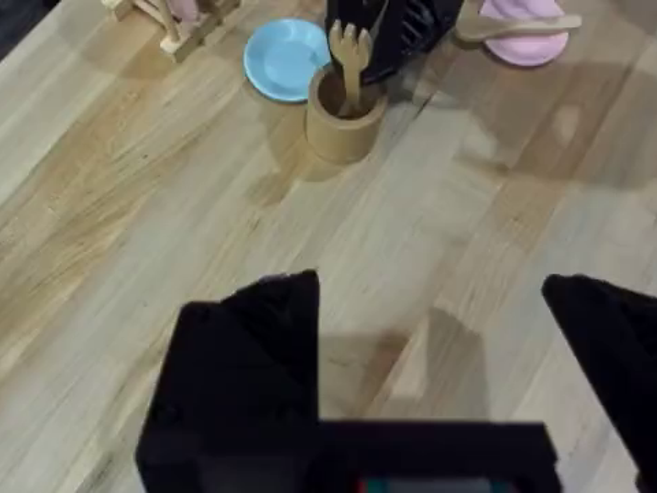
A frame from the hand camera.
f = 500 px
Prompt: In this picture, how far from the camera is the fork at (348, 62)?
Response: 0.309 meters

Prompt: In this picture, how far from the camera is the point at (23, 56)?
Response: 0.415 meters

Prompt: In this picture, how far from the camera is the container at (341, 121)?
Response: 0.353 meters

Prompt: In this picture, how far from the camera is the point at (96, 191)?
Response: 0.386 meters

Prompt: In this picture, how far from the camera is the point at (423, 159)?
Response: 0.410 meters

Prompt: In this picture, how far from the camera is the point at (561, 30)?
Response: 0.439 meters

